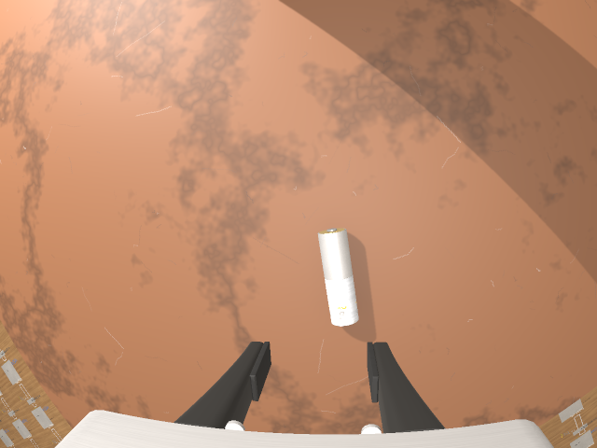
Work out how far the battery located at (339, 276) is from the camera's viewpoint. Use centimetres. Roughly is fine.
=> Somewhere near 27 cm.
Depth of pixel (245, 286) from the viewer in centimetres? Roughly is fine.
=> 30 cm.
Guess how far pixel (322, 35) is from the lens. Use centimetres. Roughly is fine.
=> Estimated at 27 cm.
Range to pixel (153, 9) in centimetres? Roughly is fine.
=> Looks like 28 cm.
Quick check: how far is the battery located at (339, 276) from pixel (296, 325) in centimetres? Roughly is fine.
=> ~6 cm
